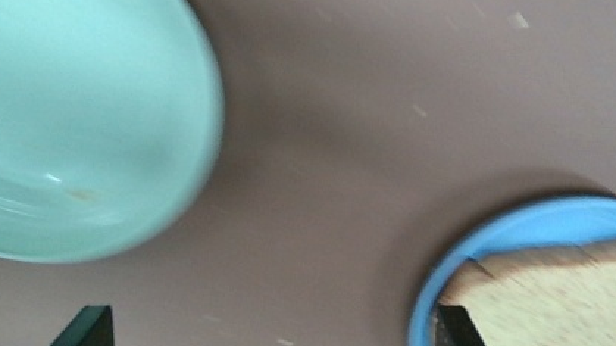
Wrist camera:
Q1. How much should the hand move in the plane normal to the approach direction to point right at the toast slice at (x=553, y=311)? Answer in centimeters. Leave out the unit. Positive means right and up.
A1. +15.9, -8.3

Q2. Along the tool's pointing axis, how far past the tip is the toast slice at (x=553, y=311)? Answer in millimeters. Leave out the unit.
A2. 180

